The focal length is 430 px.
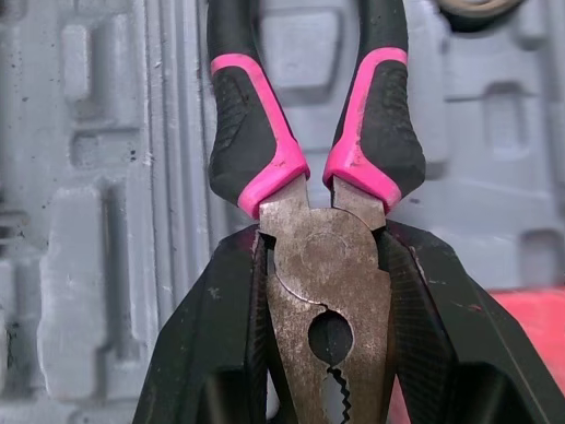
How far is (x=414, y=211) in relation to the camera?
134mm

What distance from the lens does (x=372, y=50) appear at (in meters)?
0.108

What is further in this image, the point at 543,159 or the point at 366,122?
the point at 543,159

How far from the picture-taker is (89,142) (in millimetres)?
138

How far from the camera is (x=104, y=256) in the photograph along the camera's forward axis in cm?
12.9

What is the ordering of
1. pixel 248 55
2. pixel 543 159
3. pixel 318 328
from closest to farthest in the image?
1. pixel 318 328
2. pixel 248 55
3. pixel 543 159

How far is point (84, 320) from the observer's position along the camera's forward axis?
128mm

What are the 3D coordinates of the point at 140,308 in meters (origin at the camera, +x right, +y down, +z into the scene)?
(-0.041, 0.028, 0.125)

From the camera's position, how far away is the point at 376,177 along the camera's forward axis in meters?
0.091

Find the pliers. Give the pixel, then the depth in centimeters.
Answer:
(322, 286), 8.2 centimeters

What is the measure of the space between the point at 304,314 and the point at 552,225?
3.75 inches

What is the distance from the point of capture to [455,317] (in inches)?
2.47

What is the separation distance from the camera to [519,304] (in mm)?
121

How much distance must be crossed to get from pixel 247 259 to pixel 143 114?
6.9 cm

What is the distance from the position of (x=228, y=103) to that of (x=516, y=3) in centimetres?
10.0

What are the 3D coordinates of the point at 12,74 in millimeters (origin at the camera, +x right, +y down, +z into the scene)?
(-90, -46, 141)

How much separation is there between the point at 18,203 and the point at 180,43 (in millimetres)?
74

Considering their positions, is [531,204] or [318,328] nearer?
[318,328]
